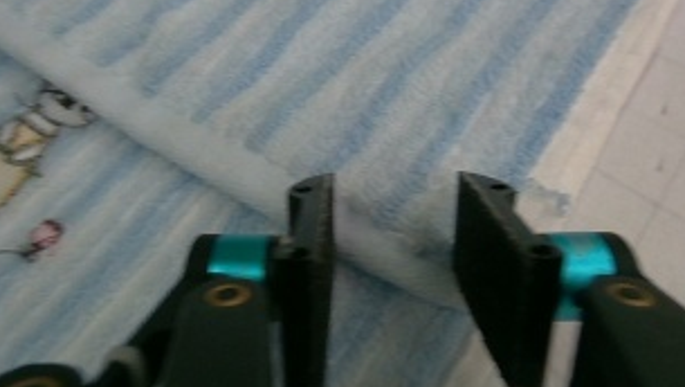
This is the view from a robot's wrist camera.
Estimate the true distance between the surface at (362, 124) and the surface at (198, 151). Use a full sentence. The distance from the surface at (362, 124) to the surface at (198, 151) is 44 mm.
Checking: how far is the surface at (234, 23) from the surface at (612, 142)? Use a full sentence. The distance separating the surface at (234, 23) and the surface at (612, 142) is roughly 114 mm.
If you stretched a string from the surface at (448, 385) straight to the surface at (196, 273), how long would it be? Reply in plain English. Straight-line distance, the surface at (448, 385) to the surface at (196, 273): 59 mm.
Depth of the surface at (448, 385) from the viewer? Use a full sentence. Measured from the camera, the surface at (448, 385) is 102 mm away.
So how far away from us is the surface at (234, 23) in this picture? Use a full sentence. The surface at (234, 23) is at a depth of 150 mm.
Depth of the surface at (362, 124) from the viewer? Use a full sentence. The surface at (362, 124) is at a depth of 132 mm.
